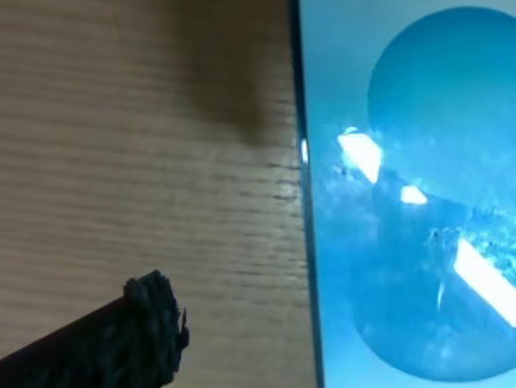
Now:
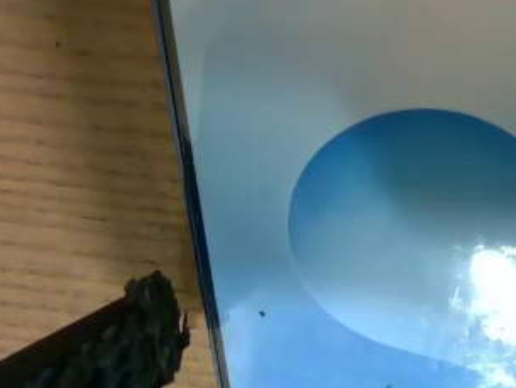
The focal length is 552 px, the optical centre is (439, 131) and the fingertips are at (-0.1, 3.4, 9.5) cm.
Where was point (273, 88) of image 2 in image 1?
out of view
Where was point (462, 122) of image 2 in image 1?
[495, 17]
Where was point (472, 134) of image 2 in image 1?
[498, 28]
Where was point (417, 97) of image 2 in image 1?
out of view
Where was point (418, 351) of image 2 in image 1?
[458, 200]
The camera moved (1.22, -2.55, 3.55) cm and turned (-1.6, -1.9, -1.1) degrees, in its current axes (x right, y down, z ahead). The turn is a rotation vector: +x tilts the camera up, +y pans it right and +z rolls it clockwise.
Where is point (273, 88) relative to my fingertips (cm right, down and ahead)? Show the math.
Same point in image 1: out of view, so can't triangulate
Depth ≈ 7.8 cm
Right of the camera = (x - centre x) * depth / focal length = (273 - 439) * 7.8 / 552 = -2.3 cm
Down from the camera = (y - centre y) * depth / focal length = (88 - 131) * 7.8 / 552 = -0.6 cm
From the fingertips = (right, down, depth) - fingertips = (-2.3, -0.6, 7.8) - (-0.1, 3.4, 9.5) = (-2.2, -4.0, -1.7) cm
If I closed now, would that point be between the fingertips? no
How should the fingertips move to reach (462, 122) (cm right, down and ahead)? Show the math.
Same point in image 1: (495, 17)
Lens distortion: small
Without the rotation = (495, 17) rotated by (1.6, 1.9, 1.1) degrees = (516, 2)
Shift in y = 2 - 122 = -120 px
Pixels from centre = 2 - 131 = -129 px
Depth = (focal length * move down - pixels from centre * move ahead) / shift = (552 * (-2.55) - (-129) * 3.55) / (-120) = (-1407.6 - (-457.95)) / (-120) = -949.65 / (-120) = 7.9 cm
Right of the camera = (x - centre x) * depth / focal length = (462 - 439) * 7.9 / 552 = 0.3 cm
Down from the camera = (y - centre y) * depth / focal length = (122 - 131) * 7.9 / 552 = -0.1 cm
From the fingertips = (right, down, depth) - fingertips = (0.3, -0.1, 7.9) - (-0.1, 3.4, 9.5) = (0.4, -3.5, -1.6) cm
If I closed now, would that point be between the fingertips? no
